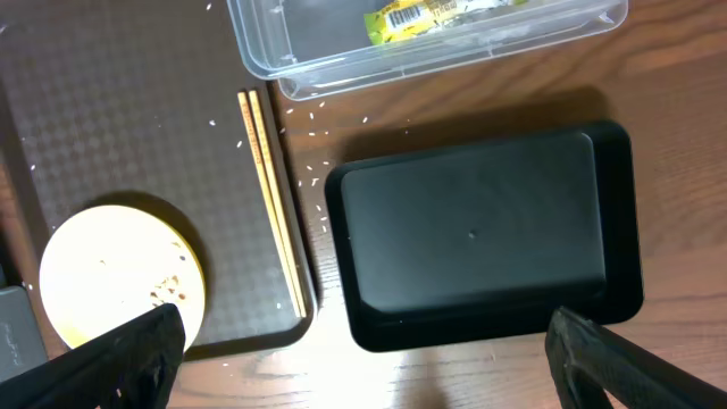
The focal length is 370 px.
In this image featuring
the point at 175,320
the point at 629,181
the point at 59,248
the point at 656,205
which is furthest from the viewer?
the point at 59,248

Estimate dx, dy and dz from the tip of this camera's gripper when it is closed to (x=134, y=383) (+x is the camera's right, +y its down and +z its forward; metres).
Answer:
(-0.049, 0.005, -0.015)

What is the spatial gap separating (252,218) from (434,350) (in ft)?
0.782

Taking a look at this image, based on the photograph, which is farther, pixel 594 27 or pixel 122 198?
pixel 122 198

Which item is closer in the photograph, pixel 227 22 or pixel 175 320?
pixel 175 320

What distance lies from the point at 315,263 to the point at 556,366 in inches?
12.37

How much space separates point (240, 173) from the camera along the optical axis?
0.381 meters

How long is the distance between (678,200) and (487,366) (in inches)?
9.80

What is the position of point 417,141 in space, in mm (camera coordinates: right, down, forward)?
(57, -60, 364)

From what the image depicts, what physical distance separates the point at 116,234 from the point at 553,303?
1.527 ft

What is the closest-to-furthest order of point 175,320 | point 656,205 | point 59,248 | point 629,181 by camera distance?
point 175,320 → point 629,181 → point 656,205 → point 59,248

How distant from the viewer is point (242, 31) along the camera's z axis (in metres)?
0.262

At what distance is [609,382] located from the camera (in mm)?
72

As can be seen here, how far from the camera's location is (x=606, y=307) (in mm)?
356

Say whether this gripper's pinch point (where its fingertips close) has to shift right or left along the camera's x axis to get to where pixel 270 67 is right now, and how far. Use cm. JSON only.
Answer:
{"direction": "left", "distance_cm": 6.7}

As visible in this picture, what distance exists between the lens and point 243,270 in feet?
1.300

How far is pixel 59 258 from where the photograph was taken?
0.397 m

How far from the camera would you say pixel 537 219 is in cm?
36.2

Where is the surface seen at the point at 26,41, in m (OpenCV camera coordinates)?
(-0.348, -0.168, 0.382)

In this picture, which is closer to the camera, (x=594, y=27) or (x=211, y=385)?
(x=594, y=27)

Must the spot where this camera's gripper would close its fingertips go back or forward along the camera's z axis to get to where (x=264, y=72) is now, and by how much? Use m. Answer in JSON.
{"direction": "forward", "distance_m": 0.173}

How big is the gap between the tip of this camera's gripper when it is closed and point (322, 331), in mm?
324

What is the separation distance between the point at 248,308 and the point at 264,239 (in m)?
0.081

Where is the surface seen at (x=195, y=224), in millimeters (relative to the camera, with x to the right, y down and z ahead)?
(-175, 23, 393)

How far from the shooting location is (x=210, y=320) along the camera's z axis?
1.339 feet

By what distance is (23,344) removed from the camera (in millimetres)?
414

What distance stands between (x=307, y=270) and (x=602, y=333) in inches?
13.06
